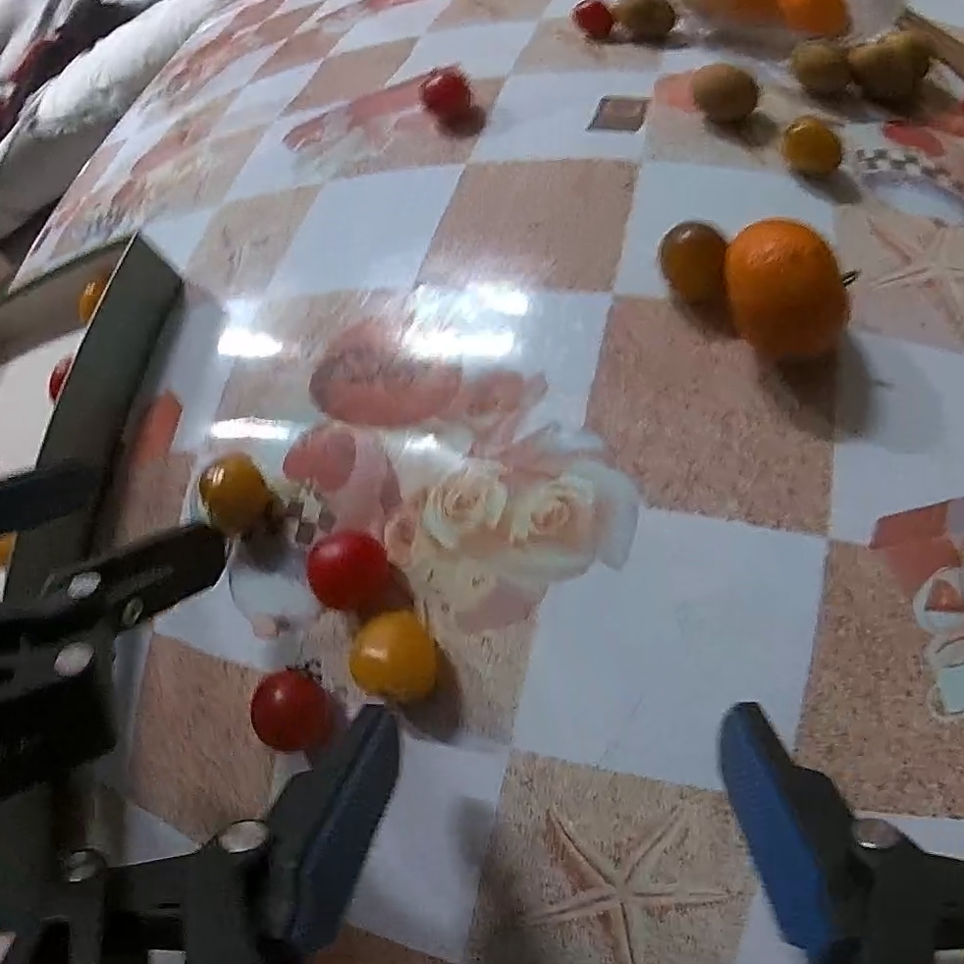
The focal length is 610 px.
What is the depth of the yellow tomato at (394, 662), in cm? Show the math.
Physical span ≈ 2.2 cm
Opposite edges: (370, 620), (418, 701)
Span in pixels = √((418 − 370)² + (701 − 620)²) = 94 px
Depth = focal length × physical span / span in pixels = 610 × 2.2 / 94 = 14.3 cm
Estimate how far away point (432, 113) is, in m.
0.193
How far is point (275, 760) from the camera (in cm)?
15.3
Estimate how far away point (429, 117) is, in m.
0.203
